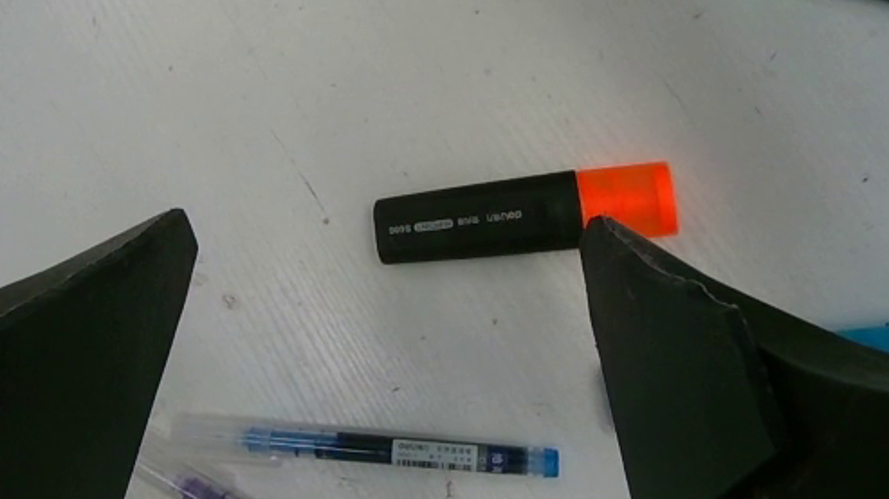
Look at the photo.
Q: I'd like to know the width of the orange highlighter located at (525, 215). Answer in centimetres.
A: About 2.6 cm.
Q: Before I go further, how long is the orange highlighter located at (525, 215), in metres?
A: About 0.104 m.
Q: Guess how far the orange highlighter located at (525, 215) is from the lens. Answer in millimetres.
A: About 245 mm.
